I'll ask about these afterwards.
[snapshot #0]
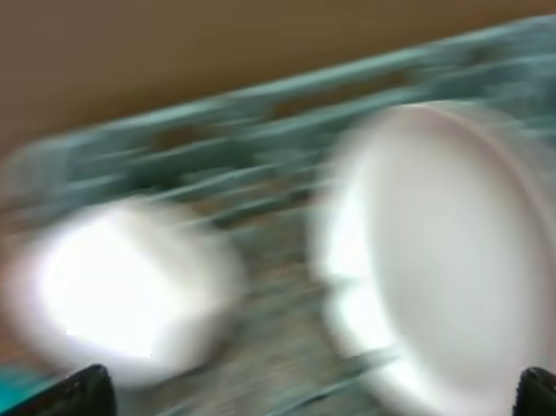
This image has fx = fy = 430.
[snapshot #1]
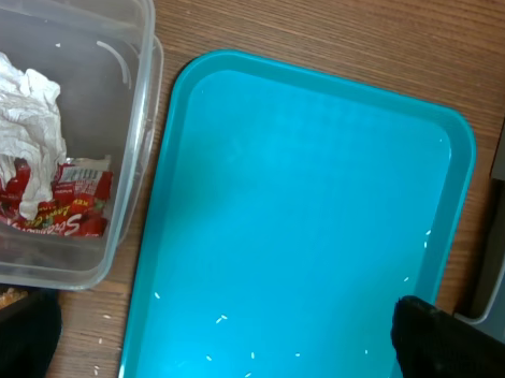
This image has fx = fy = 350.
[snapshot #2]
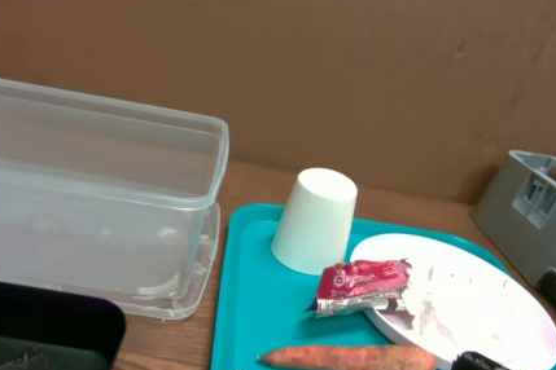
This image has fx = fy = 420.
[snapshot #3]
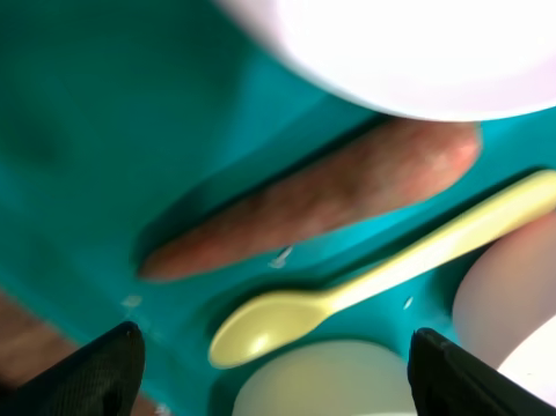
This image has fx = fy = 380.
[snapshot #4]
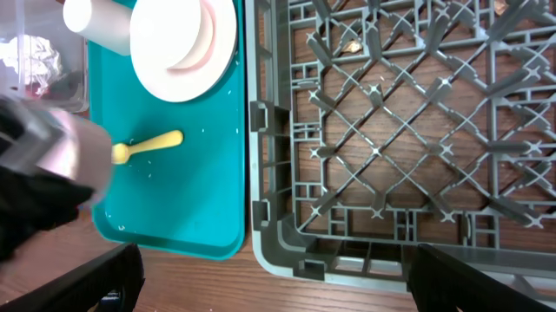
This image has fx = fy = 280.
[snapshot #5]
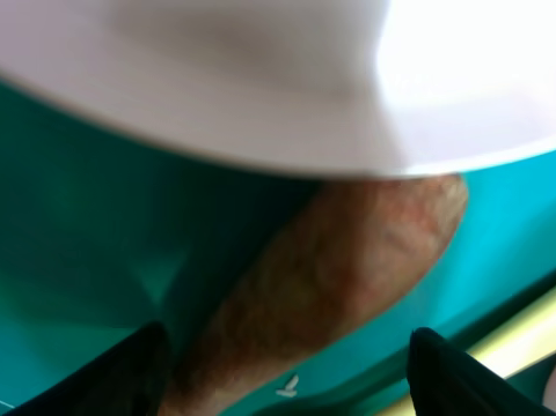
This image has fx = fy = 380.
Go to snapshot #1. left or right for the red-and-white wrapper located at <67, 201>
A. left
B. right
A
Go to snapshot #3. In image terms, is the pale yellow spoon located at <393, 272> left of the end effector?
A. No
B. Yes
A
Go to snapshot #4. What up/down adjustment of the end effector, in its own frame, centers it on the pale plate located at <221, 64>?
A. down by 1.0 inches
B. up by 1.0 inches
B
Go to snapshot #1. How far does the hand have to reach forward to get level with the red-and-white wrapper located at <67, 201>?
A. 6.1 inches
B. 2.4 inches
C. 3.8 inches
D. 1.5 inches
A
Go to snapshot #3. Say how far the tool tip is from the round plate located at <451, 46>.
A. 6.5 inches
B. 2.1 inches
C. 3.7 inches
C
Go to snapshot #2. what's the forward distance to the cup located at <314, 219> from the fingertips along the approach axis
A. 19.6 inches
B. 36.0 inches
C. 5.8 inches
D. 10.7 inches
D
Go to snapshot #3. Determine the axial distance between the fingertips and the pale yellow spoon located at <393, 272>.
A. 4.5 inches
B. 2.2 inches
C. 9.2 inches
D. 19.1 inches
B
